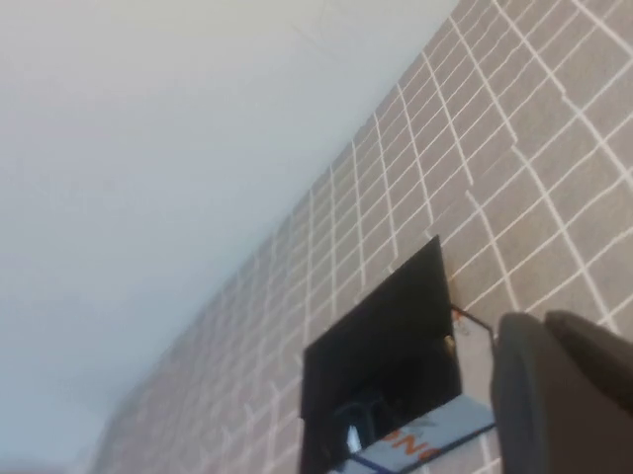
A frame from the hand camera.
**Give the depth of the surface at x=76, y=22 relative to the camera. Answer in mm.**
780 millimeters from the camera.

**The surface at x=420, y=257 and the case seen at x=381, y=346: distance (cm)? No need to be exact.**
Just about 7 centimeters.

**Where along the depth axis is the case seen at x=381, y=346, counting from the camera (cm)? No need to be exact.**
Around 44 centimeters.

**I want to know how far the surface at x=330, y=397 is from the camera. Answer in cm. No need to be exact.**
Close to 46 centimeters.

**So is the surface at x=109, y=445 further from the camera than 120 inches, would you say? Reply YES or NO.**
NO

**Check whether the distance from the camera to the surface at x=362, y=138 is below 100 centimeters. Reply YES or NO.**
YES

